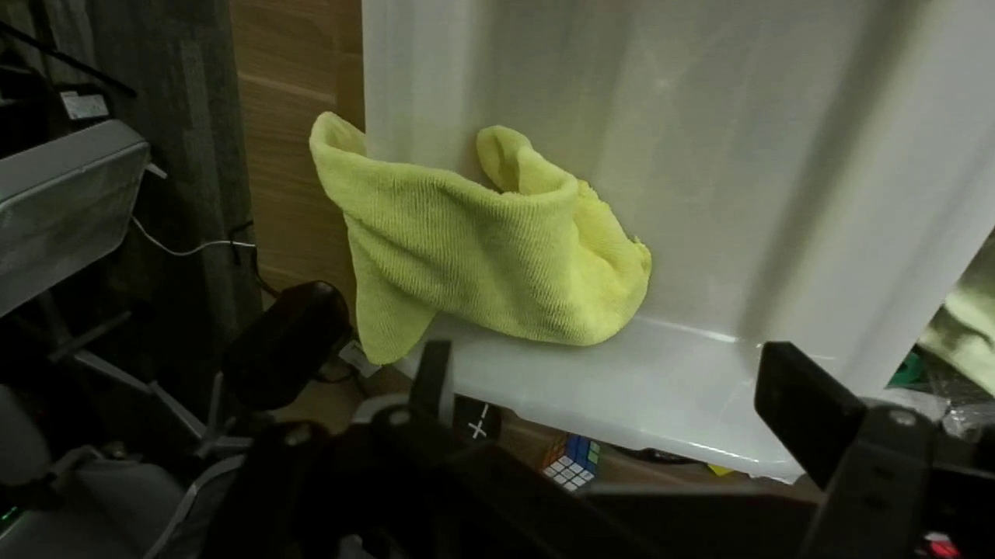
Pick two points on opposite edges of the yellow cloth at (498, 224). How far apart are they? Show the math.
Physical size ≈ 16.0 cm
Opposite edges: (348, 239), (614, 214)
Apparent size = √((614 − 348)² + (239 − 214)²) = 267 px
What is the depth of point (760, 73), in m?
0.303
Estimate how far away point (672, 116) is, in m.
0.328
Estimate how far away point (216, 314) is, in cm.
215.2
